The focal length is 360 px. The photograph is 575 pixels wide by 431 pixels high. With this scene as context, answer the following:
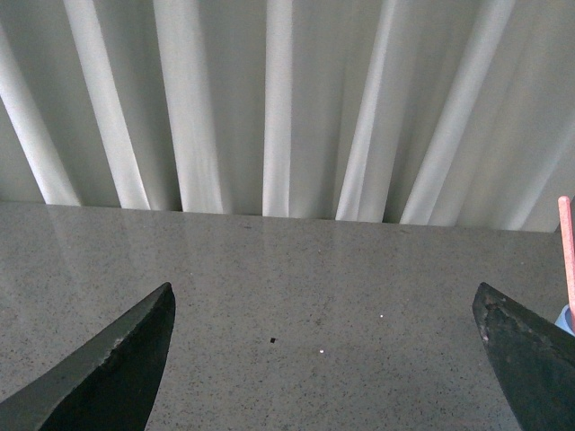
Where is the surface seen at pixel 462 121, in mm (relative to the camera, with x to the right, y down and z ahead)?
(260, -148, 530)

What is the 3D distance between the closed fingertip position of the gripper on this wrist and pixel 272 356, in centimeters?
33.7

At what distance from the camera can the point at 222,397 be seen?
1.199 feet

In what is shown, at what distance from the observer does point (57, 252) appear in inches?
22.33

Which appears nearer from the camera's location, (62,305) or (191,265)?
(62,305)

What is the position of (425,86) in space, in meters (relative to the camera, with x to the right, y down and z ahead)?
(0.212, -0.206, 0.546)

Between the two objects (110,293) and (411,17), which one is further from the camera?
(110,293)

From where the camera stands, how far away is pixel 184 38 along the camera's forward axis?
1.608ft

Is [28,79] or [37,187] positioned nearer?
[28,79]

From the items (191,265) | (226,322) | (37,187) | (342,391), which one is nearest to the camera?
(342,391)

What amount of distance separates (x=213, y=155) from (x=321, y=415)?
42.0 cm

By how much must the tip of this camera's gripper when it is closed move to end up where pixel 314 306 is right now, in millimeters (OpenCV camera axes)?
(27, 93, 375)

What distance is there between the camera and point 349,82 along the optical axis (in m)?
0.54

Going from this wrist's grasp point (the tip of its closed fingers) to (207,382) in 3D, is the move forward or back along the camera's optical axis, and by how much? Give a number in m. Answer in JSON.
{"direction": "forward", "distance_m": 0.278}

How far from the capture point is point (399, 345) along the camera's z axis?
16.72 inches

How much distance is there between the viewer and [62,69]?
56.8cm

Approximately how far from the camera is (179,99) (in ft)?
1.79

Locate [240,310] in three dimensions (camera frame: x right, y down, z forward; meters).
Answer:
(-0.061, 0.117, 0.468)

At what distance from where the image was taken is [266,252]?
1.894ft

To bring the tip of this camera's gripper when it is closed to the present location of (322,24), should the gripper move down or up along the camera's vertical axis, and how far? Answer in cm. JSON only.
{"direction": "up", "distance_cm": 28.9}

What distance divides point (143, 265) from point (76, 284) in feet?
0.30

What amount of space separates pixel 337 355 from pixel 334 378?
3.1cm

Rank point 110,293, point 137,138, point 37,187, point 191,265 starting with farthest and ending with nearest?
point 37,187, point 137,138, point 191,265, point 110,293

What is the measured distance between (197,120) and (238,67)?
4.05 inches

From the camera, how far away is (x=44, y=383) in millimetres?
63

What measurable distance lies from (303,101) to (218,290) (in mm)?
305

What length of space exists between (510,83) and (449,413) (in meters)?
0.46
